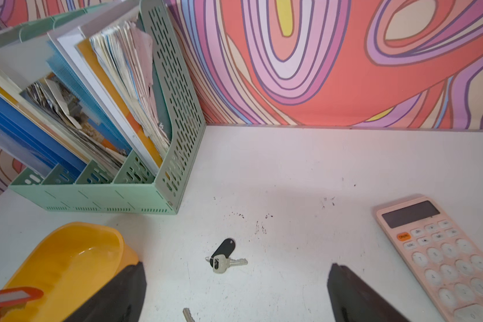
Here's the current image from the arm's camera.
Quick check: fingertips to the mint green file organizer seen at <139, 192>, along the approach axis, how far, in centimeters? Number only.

21.8

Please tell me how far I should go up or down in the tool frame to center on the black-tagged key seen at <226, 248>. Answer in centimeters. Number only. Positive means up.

-16.5

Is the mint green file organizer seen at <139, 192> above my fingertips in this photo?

yes

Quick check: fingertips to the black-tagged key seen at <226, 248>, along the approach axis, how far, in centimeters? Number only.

16.6

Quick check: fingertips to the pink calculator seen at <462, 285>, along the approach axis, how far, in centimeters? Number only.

8.8

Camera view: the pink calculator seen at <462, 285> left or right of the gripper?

right

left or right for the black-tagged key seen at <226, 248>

left

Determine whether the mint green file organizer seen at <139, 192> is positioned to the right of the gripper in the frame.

no

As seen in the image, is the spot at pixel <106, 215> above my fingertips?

yes

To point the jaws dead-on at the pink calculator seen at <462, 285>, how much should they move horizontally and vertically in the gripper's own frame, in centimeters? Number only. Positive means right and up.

[26.4, -13.4]

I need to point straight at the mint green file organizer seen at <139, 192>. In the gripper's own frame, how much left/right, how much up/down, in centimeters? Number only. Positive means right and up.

[-17.4, -10.0]

